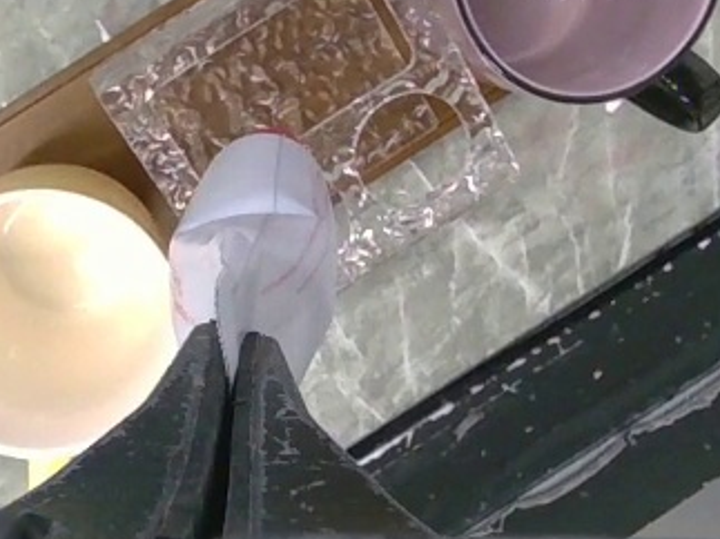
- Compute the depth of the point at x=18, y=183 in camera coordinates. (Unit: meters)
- 0.280 m
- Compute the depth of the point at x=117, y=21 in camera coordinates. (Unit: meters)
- 0.373 m
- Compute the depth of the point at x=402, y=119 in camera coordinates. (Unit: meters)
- 0.301 m
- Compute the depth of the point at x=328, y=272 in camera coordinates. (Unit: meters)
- 0.184 m
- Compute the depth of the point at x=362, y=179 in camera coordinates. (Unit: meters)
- 0.304 m
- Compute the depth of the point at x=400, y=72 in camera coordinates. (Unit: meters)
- 0.297 m
